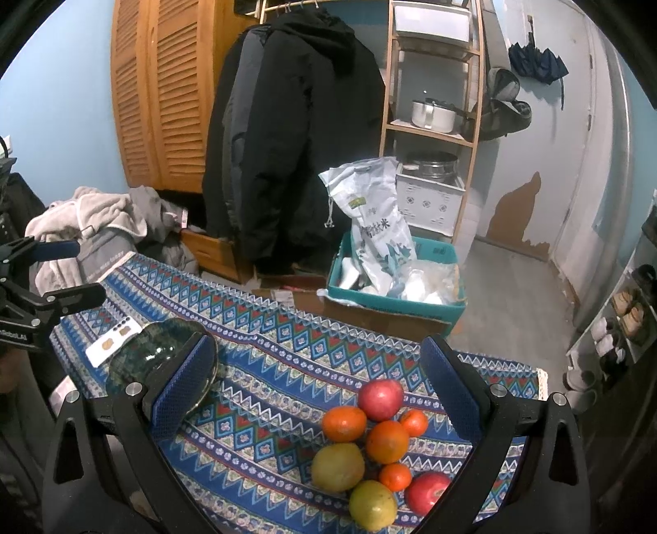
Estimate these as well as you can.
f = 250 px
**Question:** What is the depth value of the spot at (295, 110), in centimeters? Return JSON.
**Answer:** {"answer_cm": 54.8}

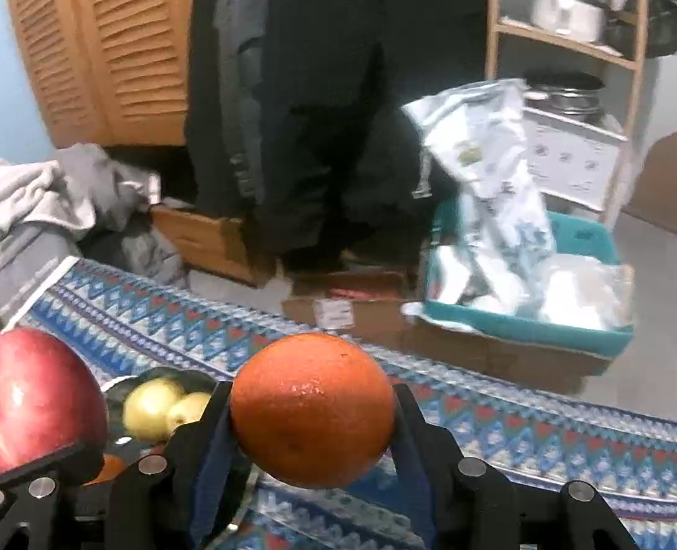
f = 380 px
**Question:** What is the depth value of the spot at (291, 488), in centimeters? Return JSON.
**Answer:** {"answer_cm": 31.4}

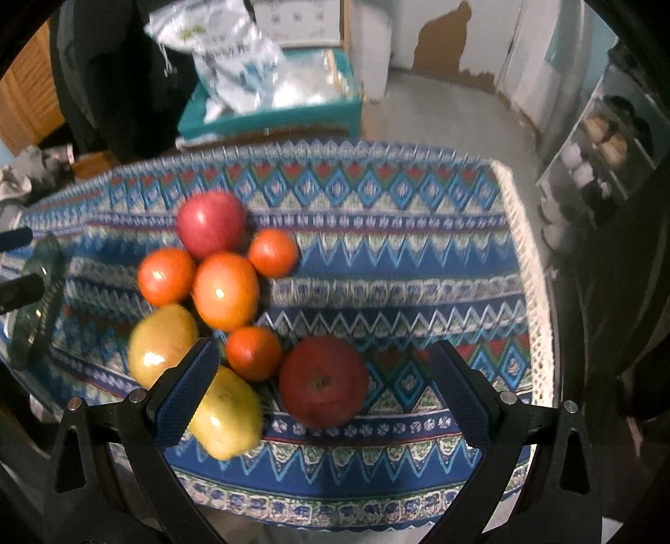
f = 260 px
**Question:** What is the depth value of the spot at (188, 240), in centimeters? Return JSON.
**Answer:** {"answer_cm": 21.0}

